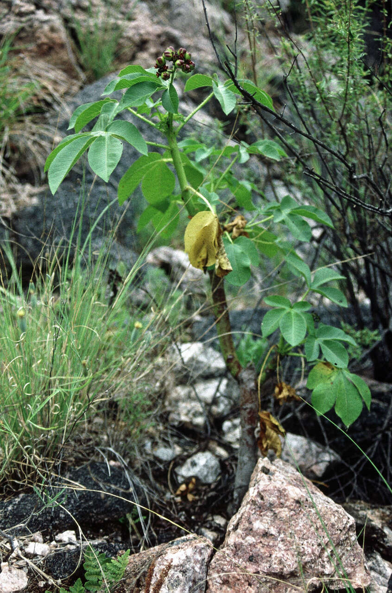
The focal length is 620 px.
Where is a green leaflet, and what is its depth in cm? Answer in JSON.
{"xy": [66, 159], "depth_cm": 72.5}
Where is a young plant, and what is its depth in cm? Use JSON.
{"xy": [219, 232], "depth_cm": 82.5}
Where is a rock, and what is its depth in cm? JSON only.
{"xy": [75, 557], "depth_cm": 79.0}
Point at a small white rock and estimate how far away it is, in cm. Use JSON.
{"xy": [200, 468], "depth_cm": 103.7}
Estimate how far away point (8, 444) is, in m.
0.832
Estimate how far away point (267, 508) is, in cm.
78.9
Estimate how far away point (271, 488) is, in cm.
80.3
